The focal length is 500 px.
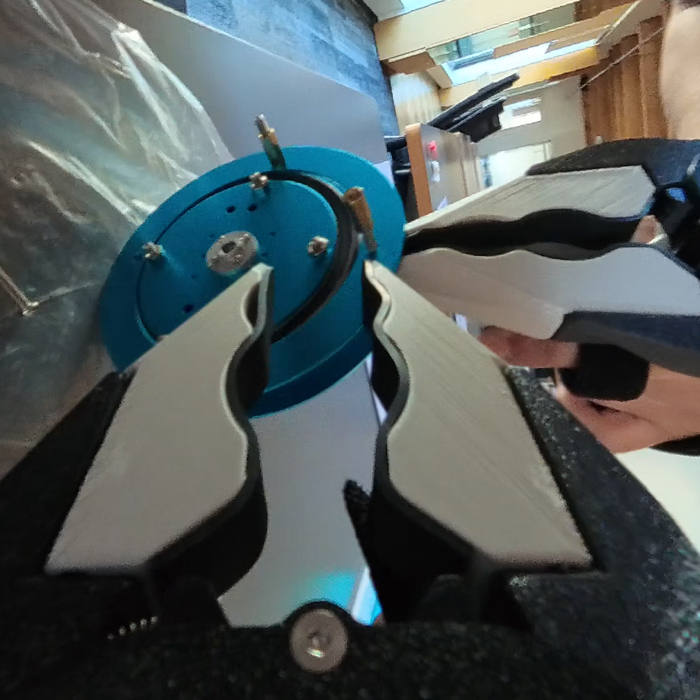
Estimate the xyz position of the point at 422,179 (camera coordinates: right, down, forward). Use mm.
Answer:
(155, -388, 1108)

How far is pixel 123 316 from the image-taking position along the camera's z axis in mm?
179

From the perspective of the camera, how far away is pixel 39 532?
6.6 cm

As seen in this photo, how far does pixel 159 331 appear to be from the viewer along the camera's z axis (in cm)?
16.8

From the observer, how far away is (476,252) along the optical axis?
17.8cm

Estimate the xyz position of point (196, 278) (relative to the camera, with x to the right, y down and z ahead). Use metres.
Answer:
(-0.057, -0.027, 0.177)

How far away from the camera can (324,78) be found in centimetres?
49.2

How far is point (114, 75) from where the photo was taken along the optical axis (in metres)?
0.210

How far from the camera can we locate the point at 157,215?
0.667 ft

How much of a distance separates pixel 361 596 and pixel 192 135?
1.247ft

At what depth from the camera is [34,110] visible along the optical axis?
0.561 feet

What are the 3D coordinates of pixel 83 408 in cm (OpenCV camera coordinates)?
(-4.6, 0.9, 8.4)

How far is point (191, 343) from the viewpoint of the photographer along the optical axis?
0.100m
